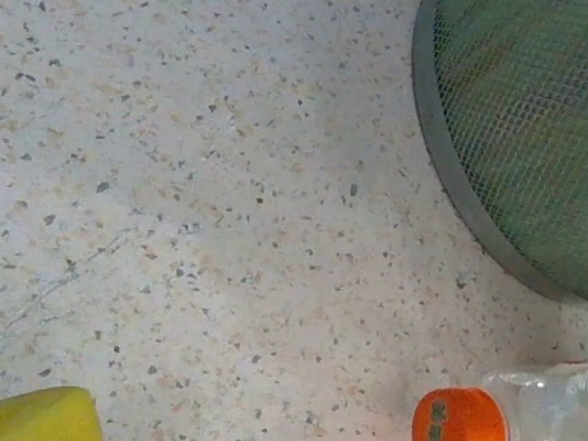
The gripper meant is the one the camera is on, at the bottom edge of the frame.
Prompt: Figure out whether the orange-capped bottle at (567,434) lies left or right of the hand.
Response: right

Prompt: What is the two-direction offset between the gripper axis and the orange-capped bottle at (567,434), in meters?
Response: 0.064 m to the right; 0.094 m down

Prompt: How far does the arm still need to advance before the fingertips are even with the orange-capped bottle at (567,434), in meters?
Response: 0.082 m

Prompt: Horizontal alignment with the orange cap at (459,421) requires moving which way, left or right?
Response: right

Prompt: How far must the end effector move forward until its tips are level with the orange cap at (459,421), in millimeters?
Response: 73 mm

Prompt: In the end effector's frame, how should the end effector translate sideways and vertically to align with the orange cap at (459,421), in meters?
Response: 0.024 m to the right; 0.079 m down

